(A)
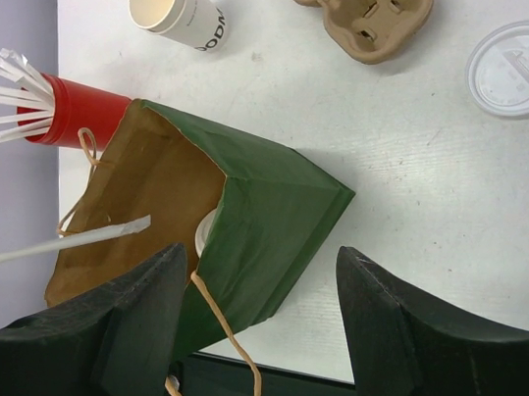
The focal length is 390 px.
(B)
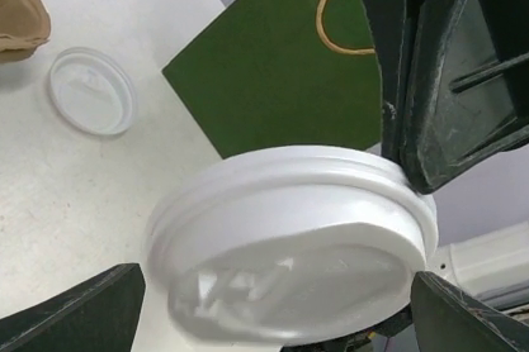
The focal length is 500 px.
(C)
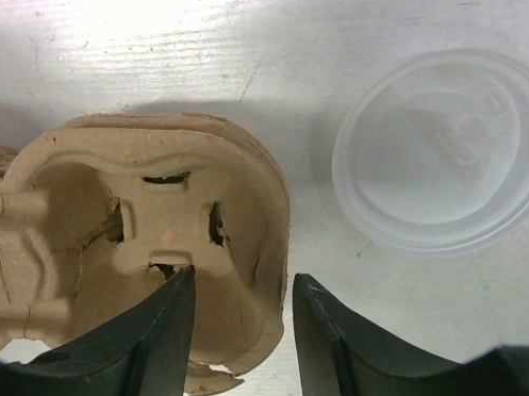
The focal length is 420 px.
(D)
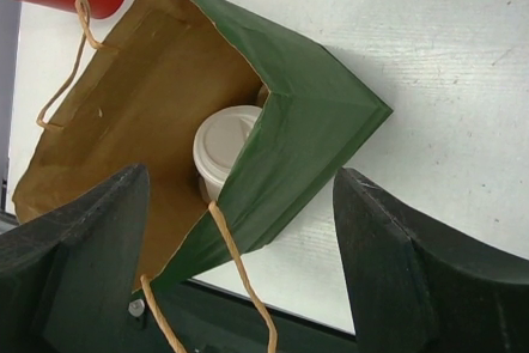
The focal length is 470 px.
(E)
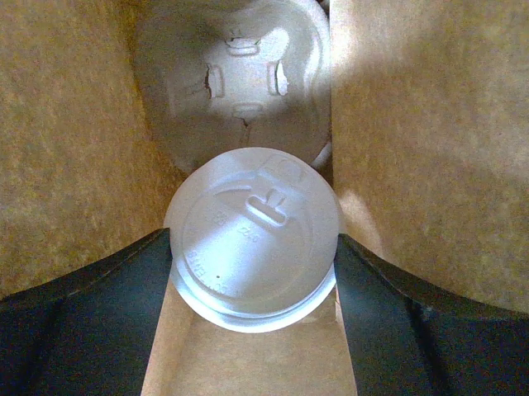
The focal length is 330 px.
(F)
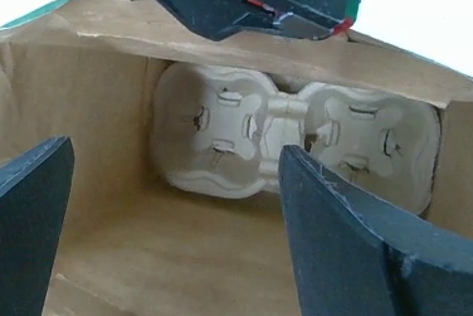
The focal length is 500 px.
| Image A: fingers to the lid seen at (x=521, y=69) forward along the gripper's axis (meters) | 0.27 |
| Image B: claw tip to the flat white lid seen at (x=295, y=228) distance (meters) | 0.03 |
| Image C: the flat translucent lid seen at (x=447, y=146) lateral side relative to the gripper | right |
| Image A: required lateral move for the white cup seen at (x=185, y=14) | left |
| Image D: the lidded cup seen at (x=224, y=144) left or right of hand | left |
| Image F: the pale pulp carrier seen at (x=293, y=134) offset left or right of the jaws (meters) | right 0.08 |
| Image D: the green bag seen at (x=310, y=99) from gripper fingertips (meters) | 0.16 |
